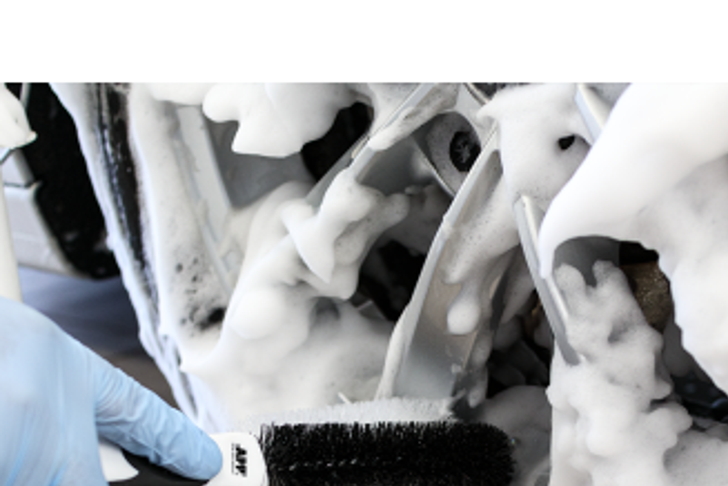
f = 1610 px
* **range to the black brush bristle:** 762 millimetres
